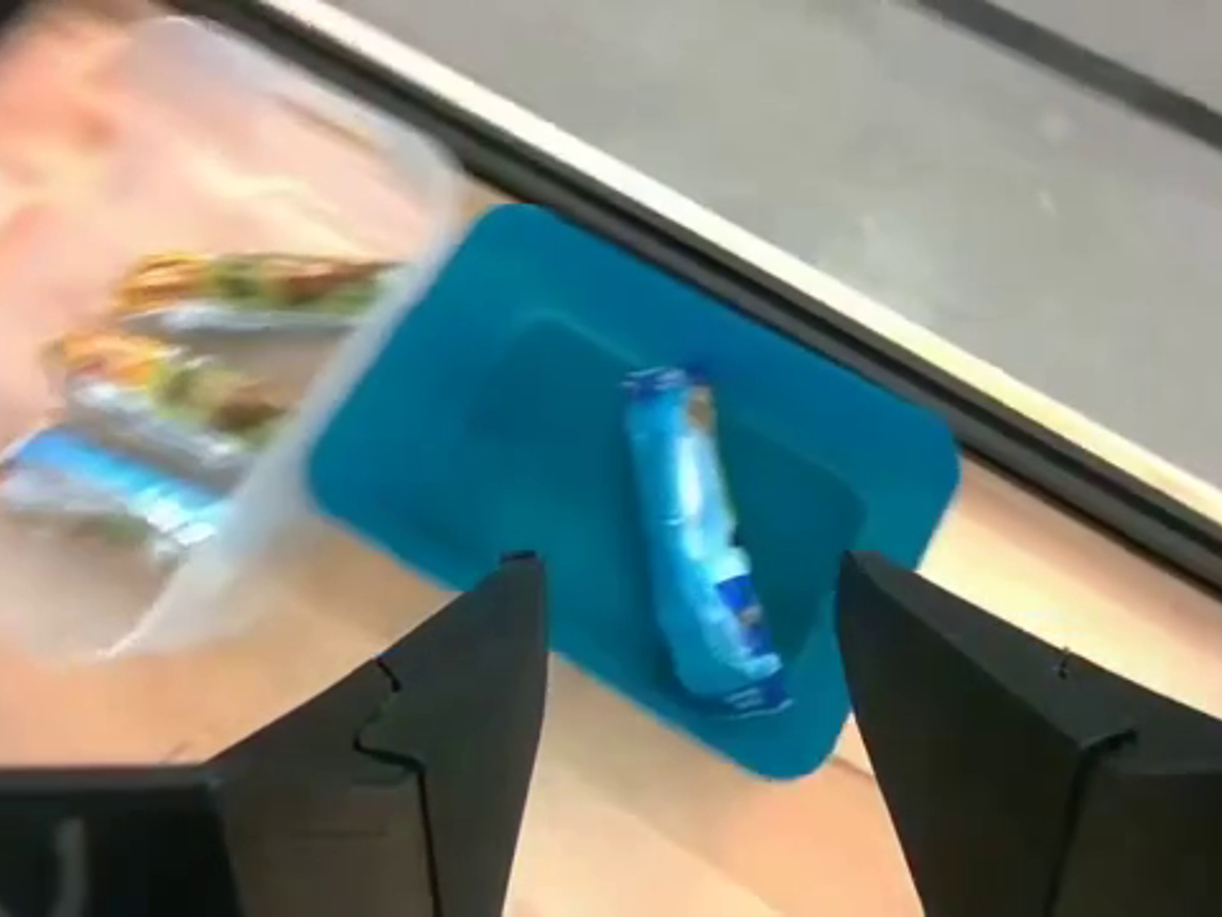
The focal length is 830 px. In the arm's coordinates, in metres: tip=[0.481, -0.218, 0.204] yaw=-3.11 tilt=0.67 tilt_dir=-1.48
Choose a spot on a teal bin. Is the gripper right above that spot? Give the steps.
Teal bin: pixel (469, 462)
Spot straight below the gripper: (685, 675)
Error right in the picture ≈ -0.086 m
Error up in the picture ≈ 0.083 m
Picture right, in the arm's axes = (cos(yaw), sin(yaw)) = (cos(-3.11), sin(-3.11)) = (-1.000, -0.032)
Picture up, in the arm's axes = (-sin(yaw), cos(yaw)) = (0.032, -1.000)
Move = error right × picture right + error up × picture up = -0.086 × (-1.000, -0.032) + 0.083 × (0.032, -1.000) = (0.089, -0.080) m
New position = tip + move = (0.481, -0.218) + (0.089, -0.080) = (0.570, -0.298) m
Length of the move = √(0.089² + (-0.080)²) = 0.120 m
Lined up (within 0.02 m)? 0.120 ≥ 0.02, so no
